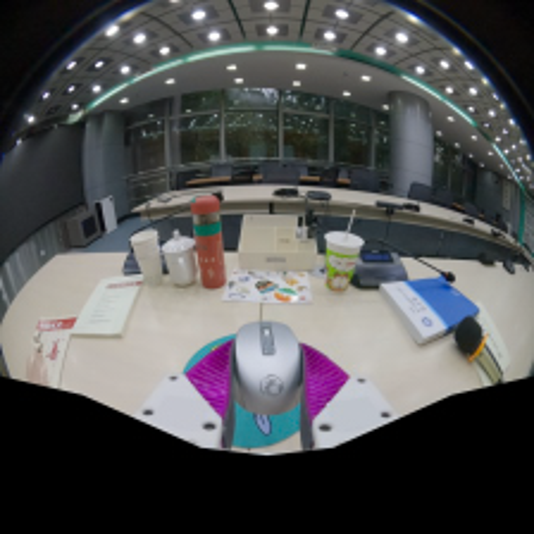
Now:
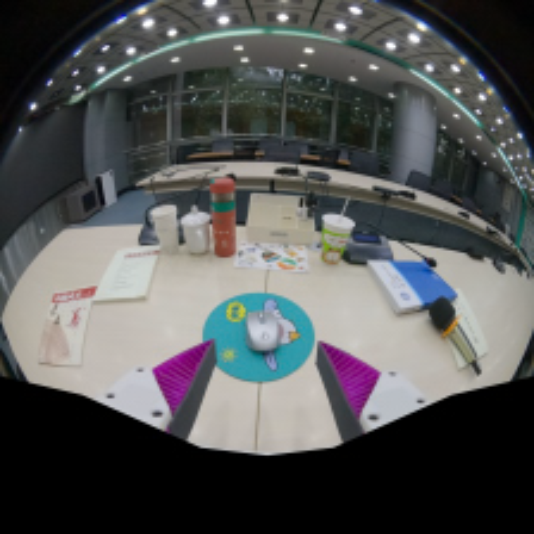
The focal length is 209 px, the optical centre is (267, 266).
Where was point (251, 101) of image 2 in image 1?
[249, 125]
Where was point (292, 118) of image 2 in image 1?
[289, 140]
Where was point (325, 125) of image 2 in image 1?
[323, 145]
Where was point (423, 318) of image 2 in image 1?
[447, 343]
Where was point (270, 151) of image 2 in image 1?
[269, 174]
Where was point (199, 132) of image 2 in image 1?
[198, 158]
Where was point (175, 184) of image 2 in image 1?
[170, 210]
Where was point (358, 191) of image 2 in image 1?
[361, 208]
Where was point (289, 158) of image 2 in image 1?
[288, 180]
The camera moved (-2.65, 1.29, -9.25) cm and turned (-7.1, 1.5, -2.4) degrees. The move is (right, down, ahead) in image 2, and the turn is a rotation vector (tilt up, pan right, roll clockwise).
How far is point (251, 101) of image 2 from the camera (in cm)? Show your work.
In image 1: (249, 125)
Lens distortion: too large to triangulate
Depth: about 370.3 cm
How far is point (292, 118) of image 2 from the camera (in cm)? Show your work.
In image 1: (289, 140)
Lens distortion: too large to triangulate
Depth: about 402.2 cm
